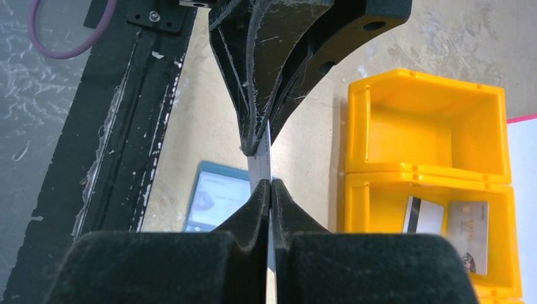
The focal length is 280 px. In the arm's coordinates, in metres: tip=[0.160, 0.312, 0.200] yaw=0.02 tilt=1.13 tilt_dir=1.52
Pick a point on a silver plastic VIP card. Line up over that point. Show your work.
Silver plastic VIP card: at (468, 212)
Going straight down, the gripper lands at: (247, 203)
Gap right in the image ≈ 0.276 m
Gap up in the image ≈ -0.012 m
Image right, in the arm's axes = (cos(yaw), sin(yaw)) = (cos(0.02), sin(0.02)) = (1.000, 0.020)
Image up, in the arm's axes = (-sin(yaw), cos(yaw)) = (-0.020, 1.000)
Move = gap right × image right + gap up × image up = 0.276 × (1.000, 0.020) + (-0.012) × (-0.020, 1.000) = (0.276, -0.006) m
Goal = tip + move = (0.160, 0.312) + (0.276, -0.006) = (0.436, 0.306) m
Distance to move = √(0.276² + (-0.006)²) = 0.276 m
Lined up to begin with (within 0.02 m)? 0.276 ≥ 0.02, so no
